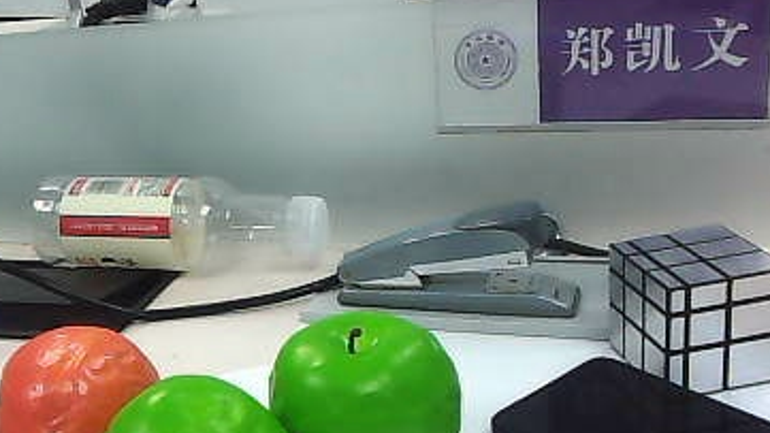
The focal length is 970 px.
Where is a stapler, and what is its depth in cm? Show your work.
Location: (466, 263)
Endpoints: (458, 216), (458, 310)
Size in pixels = 310 − 216 = 94 px
Real size ≈ 5.3 cm
Distance from the camera = focal length × real size ÷ size in pixels = 970 × 5.3 ÷ 94 = 54.7 cm
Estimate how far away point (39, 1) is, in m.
0.91
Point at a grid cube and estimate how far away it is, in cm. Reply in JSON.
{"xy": [698, 295], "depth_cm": 42.8}
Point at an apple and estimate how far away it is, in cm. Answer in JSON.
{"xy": [361, 382], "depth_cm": 37.3}
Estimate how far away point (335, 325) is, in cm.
40.8
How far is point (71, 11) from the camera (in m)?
0.88
